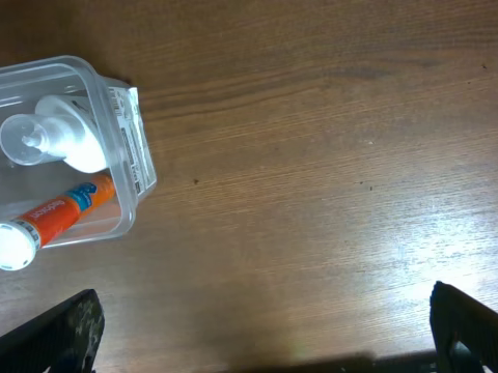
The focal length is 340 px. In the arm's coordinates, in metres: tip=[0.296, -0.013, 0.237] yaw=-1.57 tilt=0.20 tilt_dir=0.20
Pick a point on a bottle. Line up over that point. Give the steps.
Bottle: at (51, 135)
Where the gripper would land: (263, 163)
Error right in the image ≈ -0.132 m
Error up in the image ≈ 0.037 m
Image right, in the arm's axes = (cos(yaw), sin(yaw)) = (cos(-1.57), sin(-1.57)) = (0.001, -1.000)
Image up, in the arm's axes = (-sin(yaw), cos(yaw)) = (1.000, 0.001)
Move = error right × image right + error up × image up = -0.132 × (0.001, -1.000) + 0.037 × (1.000, 0.001) = (0.037, 0.132) m
New position = tip + move = (0.296, -0.013) + (0.037, 0.132) = (0.333, 0.119) m
Distance to move = √(0.037² + 0.132²) = 0.137 m
Lined up before moving (within 0.02 m)? 0.137 ≥ 0.02, so no
